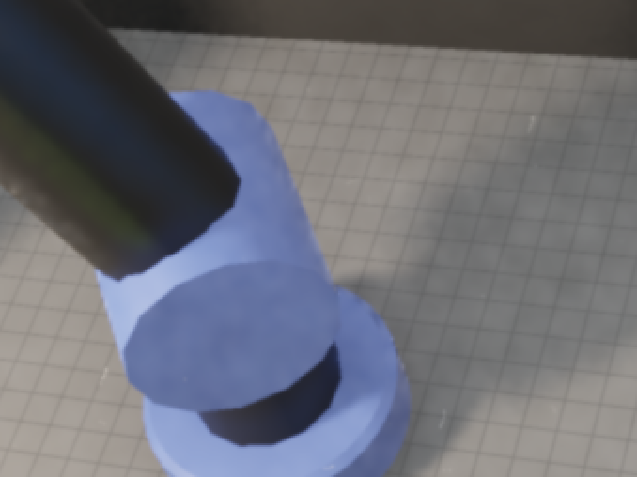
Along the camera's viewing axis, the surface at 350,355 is 94 cm out.
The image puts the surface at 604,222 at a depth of 100 cm.
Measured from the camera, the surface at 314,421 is 93 cm away.
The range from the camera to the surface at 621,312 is 96 cm.
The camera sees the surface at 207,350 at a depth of 84 cm.
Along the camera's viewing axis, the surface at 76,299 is 105 cm out.
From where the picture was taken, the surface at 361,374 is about 94 cm away.
